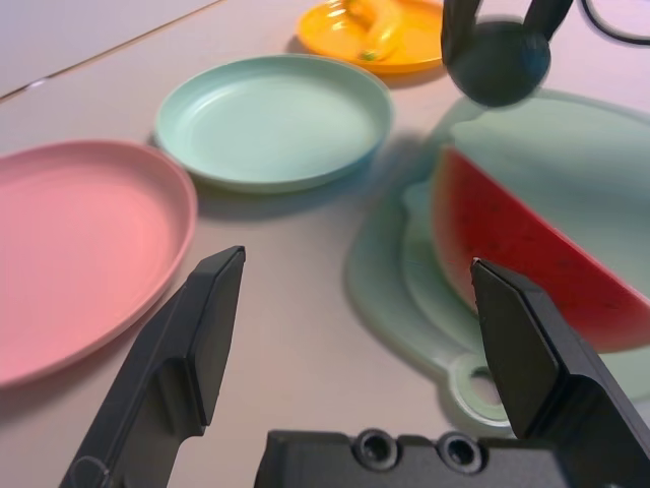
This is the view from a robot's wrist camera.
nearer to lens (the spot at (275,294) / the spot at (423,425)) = The spot at (423,425)
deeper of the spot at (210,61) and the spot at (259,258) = The spot at (210,61)
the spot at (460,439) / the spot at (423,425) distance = 13.4 cm
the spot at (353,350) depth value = 20.7 cm
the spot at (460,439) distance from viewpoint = 6.0 cm
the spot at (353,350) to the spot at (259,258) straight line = 8.3 cm
